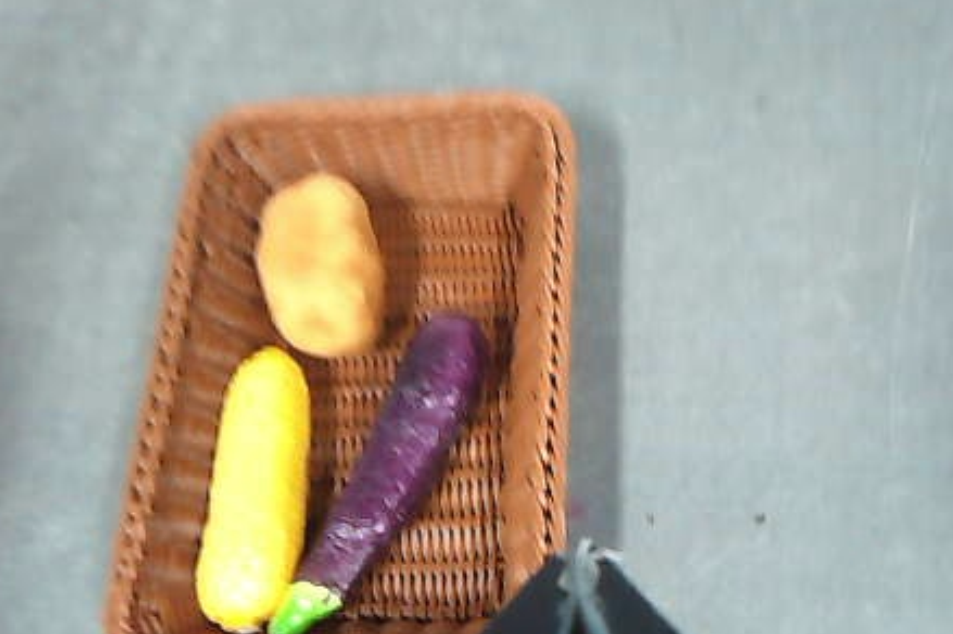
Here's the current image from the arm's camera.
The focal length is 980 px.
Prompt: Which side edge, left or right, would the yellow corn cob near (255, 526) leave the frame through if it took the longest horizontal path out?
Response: Right

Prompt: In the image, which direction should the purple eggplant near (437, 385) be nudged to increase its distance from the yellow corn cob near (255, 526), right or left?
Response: Right

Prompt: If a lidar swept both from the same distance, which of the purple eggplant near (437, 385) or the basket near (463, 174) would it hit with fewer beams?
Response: The purple eggplant

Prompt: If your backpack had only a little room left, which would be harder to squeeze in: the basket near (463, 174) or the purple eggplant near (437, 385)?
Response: The basket

